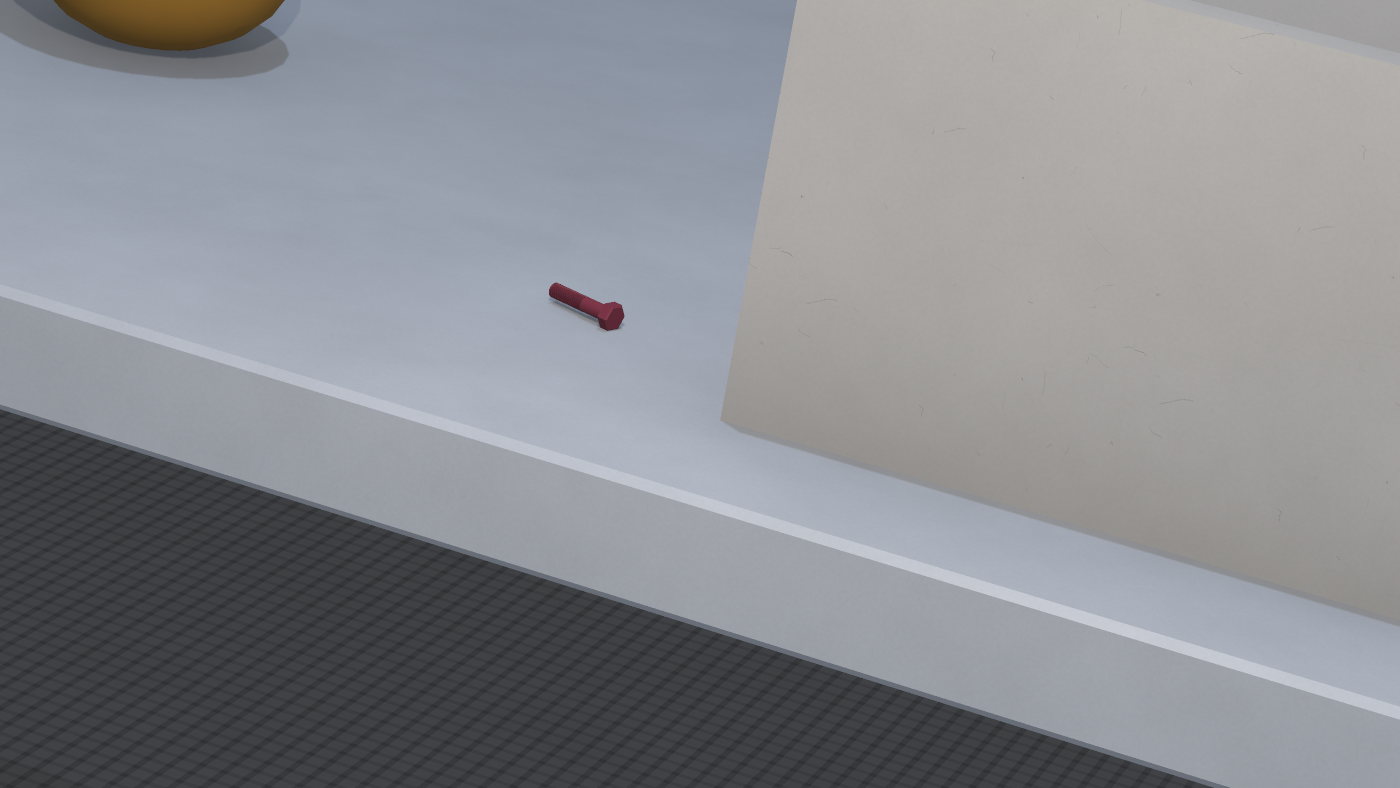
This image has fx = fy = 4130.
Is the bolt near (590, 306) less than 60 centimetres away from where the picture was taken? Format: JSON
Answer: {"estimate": false}
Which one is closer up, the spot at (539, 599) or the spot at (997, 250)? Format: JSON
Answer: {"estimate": "spot at (997, 250)"}
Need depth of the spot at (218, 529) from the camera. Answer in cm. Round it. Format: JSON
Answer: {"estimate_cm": 261}
